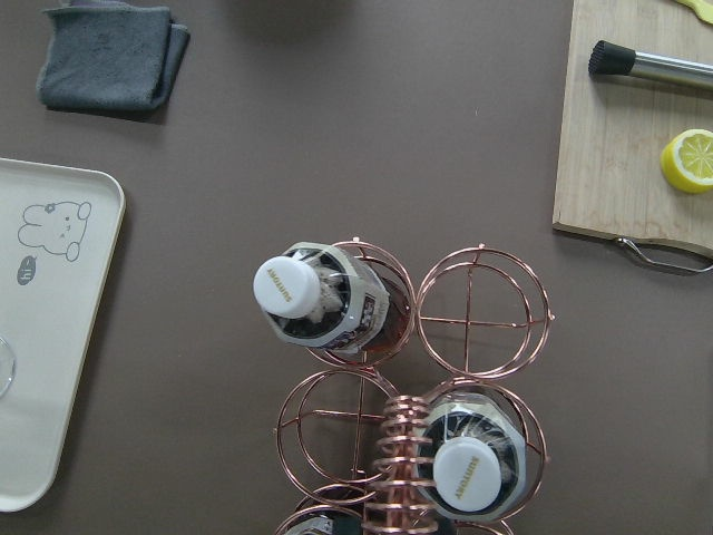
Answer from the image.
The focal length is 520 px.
Q1. Estimate how far from the lens the surface at (574, 429) is.
A1. Approximately 462 mm.

Q2. Tell me: the surface at (358, 31) or the surface at (574, 380), which is nearer the camera?
A2. The surface at (574, 380).

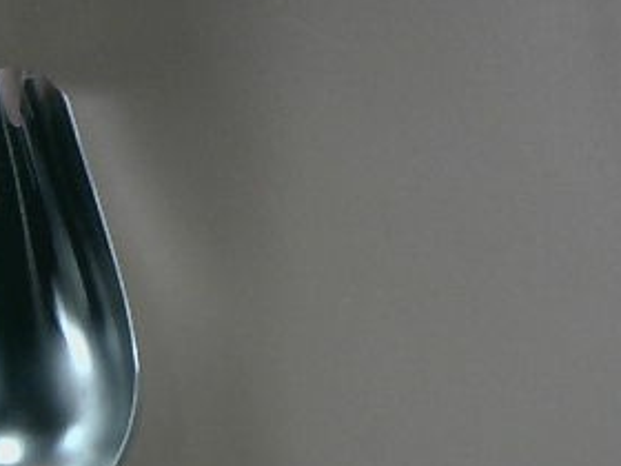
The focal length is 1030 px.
Q3. Estimate how far from the lens the surface at (398, 398) is.
A3. Approximately 342 mm.

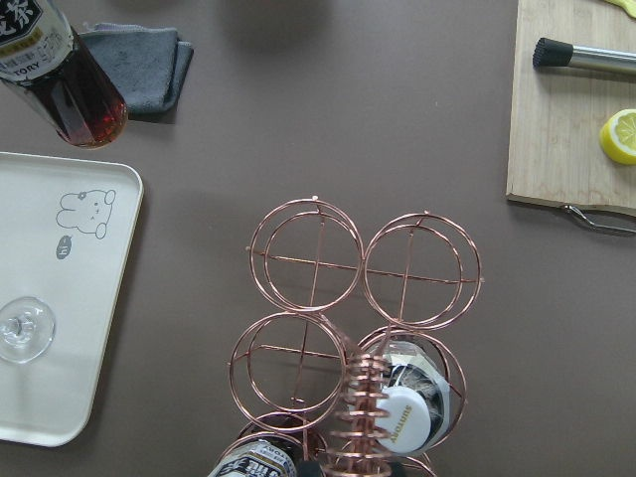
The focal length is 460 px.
Q4. Estimate how far from the lens the surface at (367, 101) is.
A4. Approximately 565 mm.

